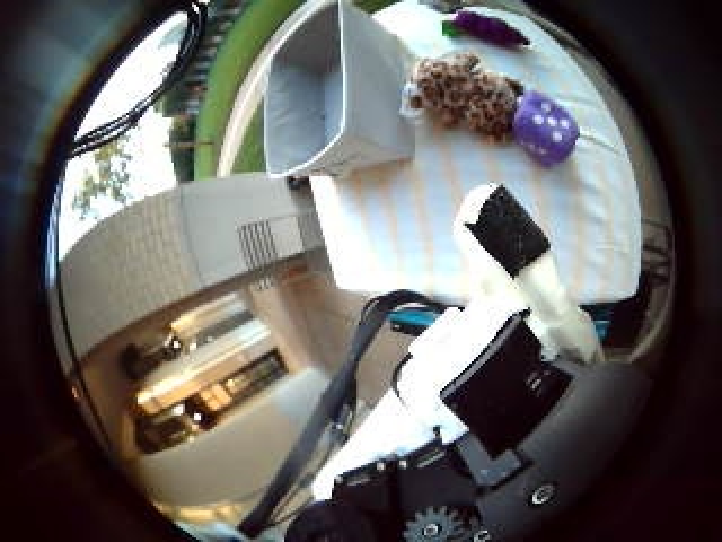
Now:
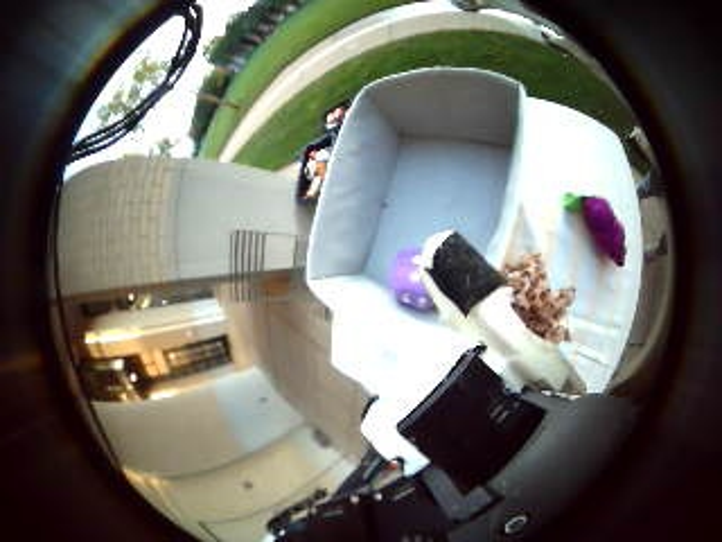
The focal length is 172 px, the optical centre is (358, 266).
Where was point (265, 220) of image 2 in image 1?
[266, 213]
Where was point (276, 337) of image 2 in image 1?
[316, 328]
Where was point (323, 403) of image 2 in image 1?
[376, 377]
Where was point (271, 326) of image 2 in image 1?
[309, 319]
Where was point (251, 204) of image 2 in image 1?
[249, 204]
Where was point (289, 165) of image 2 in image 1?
hidden
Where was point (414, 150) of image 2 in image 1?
[329, 74]
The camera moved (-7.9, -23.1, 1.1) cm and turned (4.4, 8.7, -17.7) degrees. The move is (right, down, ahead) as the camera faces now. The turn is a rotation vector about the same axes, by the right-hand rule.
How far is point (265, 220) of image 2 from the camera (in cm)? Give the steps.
Same point in image 1: (266, 213)
Lens distortion: too large to triangulate
Depth by eye ≈ 120.7 cm
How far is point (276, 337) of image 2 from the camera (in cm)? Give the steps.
Same point in image 1: (316, 328)
Lens distortion: too large to triangulate
Depth by eye ≈ 244.1 cm
